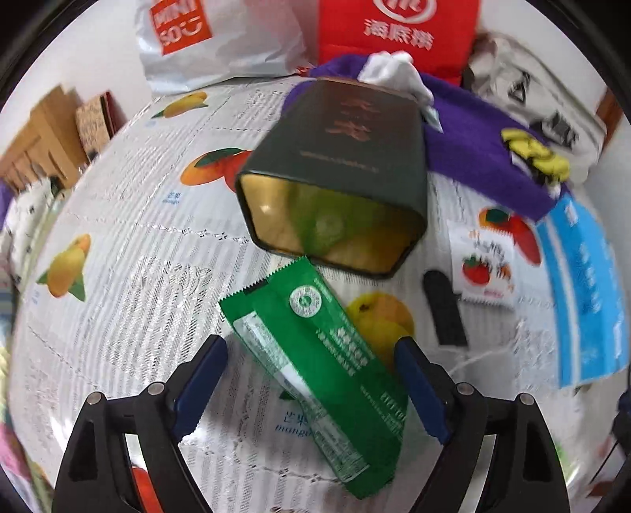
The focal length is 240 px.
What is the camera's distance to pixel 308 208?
95 millimetres

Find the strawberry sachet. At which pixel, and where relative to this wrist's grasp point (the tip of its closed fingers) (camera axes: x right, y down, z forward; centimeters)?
(482, 268), offset (11.8, -3.9, 0.6)

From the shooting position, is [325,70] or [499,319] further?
[325,70]

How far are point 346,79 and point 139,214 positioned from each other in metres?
0.183

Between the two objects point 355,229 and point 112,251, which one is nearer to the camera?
point 355,229

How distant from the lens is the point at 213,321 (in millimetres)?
120

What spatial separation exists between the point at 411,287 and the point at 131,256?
0.607 ft

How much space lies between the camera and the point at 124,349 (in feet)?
0.354

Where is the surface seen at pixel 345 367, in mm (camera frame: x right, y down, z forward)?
(16, 44, 108)

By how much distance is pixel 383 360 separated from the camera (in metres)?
0.114

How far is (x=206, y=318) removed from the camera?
12.0 centimetres

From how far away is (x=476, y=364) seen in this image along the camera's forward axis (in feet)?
0.366

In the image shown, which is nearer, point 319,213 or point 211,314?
point 319,213

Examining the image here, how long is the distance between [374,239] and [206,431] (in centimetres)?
12.2

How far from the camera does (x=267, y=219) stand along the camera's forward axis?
0.110 meters

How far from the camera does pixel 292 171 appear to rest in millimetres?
84

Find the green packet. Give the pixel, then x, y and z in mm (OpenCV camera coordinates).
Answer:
(315,355), at (2, 38, 109)

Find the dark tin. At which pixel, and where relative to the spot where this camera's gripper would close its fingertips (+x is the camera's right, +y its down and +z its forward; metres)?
(336, 186), offset (0.009, -0.066, -0.050)

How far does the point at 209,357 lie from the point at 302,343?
4.4 cm

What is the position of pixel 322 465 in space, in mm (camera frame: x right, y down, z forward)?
(5, 91, 90)
